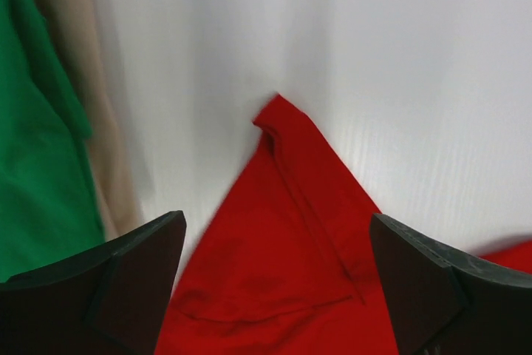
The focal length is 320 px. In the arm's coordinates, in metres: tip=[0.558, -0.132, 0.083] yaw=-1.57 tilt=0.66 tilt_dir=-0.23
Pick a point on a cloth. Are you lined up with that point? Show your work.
Cloth: pixel (35, 222)
Where the gripper would land, going straight down: (260, 185)
Offset right in the picture ≈ -0.110 m
Offset up in the picture ≈ -0.001 m
Picture right, in the arm's axes = (cos(yaw), sin(yaw)) = (cos(-1.57), sin(-1.57)) = (0.001, -1.000)
Picture up, in the arm's axes = (-sin(yaw), cos(yaw)) = (1.000, 0.001)
Move = offset right * picture right + offset up * picture up = -0.110 * (0.001, -1.000) + (-0.001) * (1.000, 0.001) = (-0.001, 0.110) m
New position = tip + move = (0.558, -0.132) + (-0.001, 0.110) = (0.557, -0.022) m
Distance to move = sqrt((-0.001)^2 + 0.110^2) = 0.110 m
Lined up (within 0.02 m)? 0.110 >= 0.02, so no
